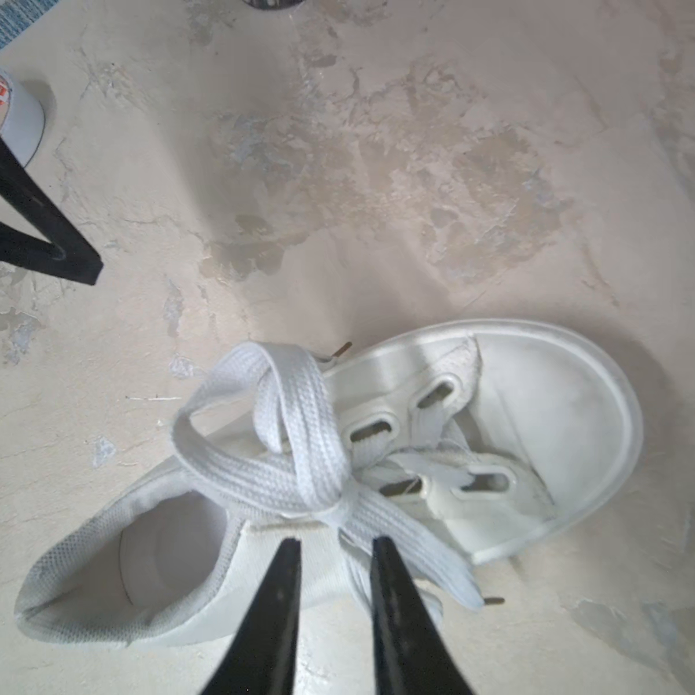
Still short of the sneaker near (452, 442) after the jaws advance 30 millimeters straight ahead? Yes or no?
Yes
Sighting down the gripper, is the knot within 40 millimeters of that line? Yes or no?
Yes
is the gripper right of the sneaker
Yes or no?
No
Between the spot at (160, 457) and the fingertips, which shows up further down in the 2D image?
The fingertips
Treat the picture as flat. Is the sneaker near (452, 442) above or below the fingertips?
Above
